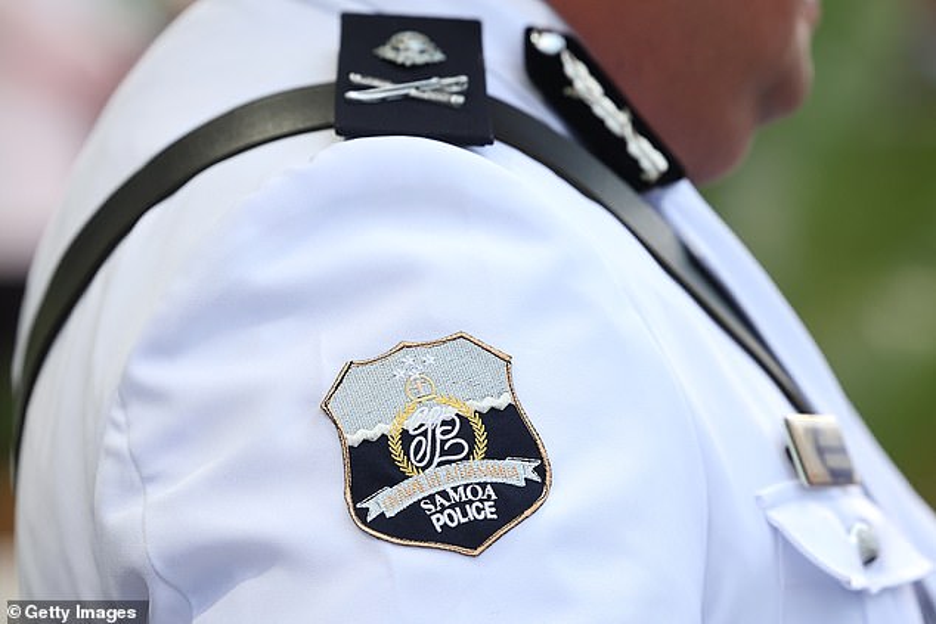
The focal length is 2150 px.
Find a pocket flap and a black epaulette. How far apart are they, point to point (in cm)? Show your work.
Pocket flap: at (836, 534), depth ~ 90.3 cm
Black epaulette: at (412, 78), depth ~ 90.7 cm
Offset across the image ~ 26.2 cm
Depth offset = 90.7 - 90.3 = 0.4 cm
Distance = sqrt(offset across the image**2 + depth offset**2) = sqrt(26.2**2 + 0.4**2) = 26.2 cm
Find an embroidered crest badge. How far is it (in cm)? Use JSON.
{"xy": [437, 446], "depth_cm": 78.8}
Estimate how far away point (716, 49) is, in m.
1.052
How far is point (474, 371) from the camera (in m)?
0.799
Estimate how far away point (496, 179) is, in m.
0.851
